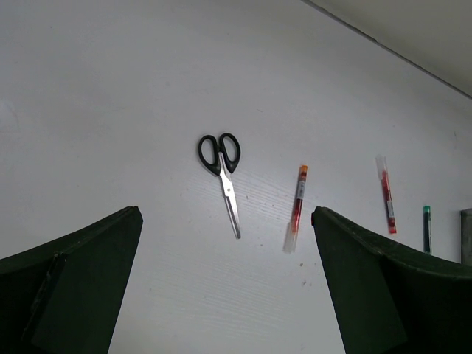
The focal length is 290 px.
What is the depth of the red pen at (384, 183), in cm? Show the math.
Actual size ~ 14.4 cm
Endpoints: (380, 154), (393, 233)
Apparent size = sqrt((393 - 380)**2 + (233 - 154)**2) = 80 px
Distance from the camera = focal length * actual size / apparent size = 290 * 14.4 / 80 = 52.2 cm
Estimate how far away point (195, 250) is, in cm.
38.9
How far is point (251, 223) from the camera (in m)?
0.423
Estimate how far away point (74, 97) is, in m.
0.383
